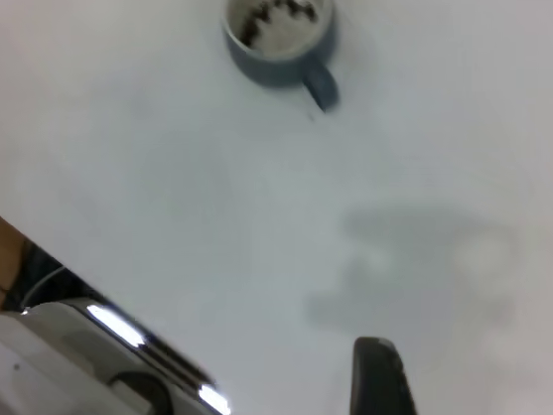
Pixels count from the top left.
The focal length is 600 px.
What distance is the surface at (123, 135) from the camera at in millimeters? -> 548 mm
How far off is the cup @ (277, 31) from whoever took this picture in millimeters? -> 527 mm
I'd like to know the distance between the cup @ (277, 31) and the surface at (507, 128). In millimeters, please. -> 211 mm
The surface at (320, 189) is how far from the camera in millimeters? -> 530 mm
